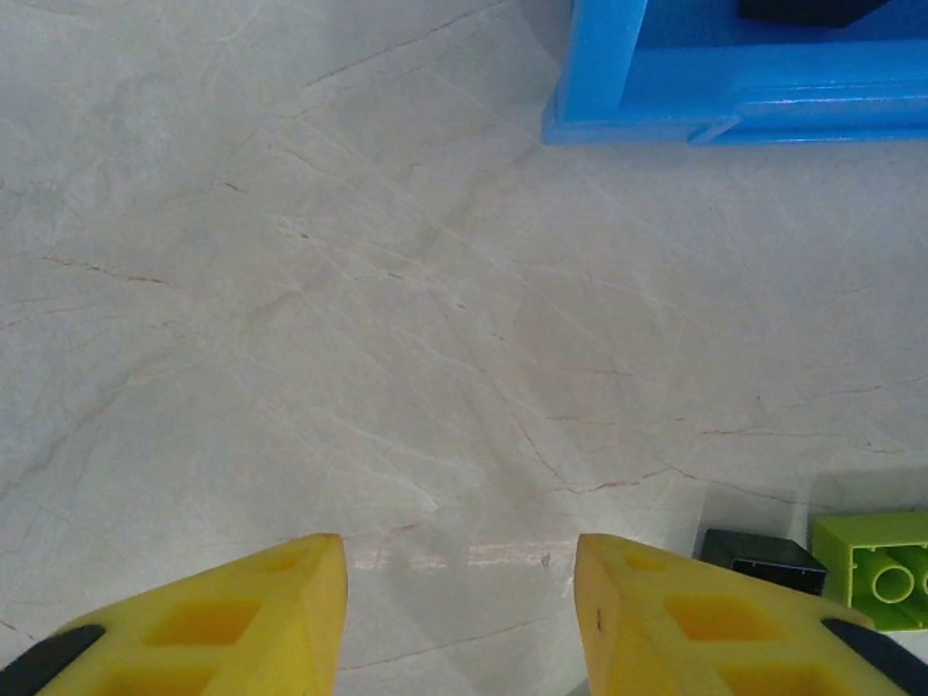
Estimate from the photo: is the lime-green brick @ column 875, row 554 more than 0.088 metres from the gripper's fingertips in a straight line? True or false? True.
With the blue tray @ column 659, row 68 as the destination, does the lime-green brick @ column 875, row 554 travel closer to the camera or farther from the camera? Closer.
Tell me whether the lime-green brick @ column 875, row 554 is left or right of the blue tray @ column 659, row 68 in the image. Right.
Is the blue tray @ column 659, row 68 down or up from the lime-green brick @ column 875, row 554 as it appears in the image? Up.
